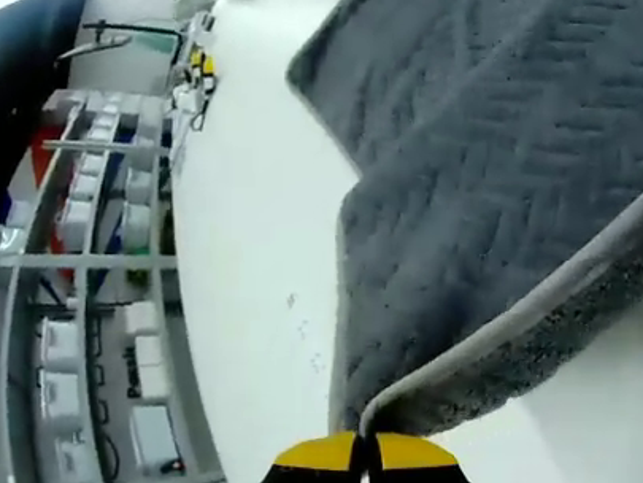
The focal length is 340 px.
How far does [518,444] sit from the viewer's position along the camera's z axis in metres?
0.155

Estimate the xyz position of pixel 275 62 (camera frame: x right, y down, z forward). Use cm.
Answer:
(-8.4, -30.4, 51.3)

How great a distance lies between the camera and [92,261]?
6.350 feet

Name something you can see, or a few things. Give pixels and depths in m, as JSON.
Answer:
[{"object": "towel", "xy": [543, 112], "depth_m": 0.147}]

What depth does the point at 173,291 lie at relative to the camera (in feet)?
8.891

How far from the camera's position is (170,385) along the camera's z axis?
179.1 centimetres

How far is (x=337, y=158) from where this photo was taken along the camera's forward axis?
0.340 meters

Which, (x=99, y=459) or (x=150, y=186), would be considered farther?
(x=150, y=186)

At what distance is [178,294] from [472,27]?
292.5cm

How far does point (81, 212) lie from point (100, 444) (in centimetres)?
175.9

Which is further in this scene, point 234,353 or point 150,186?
point 150,186

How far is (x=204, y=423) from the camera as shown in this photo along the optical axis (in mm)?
2060

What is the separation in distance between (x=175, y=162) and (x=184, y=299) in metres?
0.536

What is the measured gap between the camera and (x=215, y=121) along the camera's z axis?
798 millimetres

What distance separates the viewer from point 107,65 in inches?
153.25

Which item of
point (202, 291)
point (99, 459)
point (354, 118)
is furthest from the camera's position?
point (99, 459)

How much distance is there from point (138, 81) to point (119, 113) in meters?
1.477

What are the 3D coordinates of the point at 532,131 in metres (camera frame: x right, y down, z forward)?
(0.112, -0.064, 0.151)
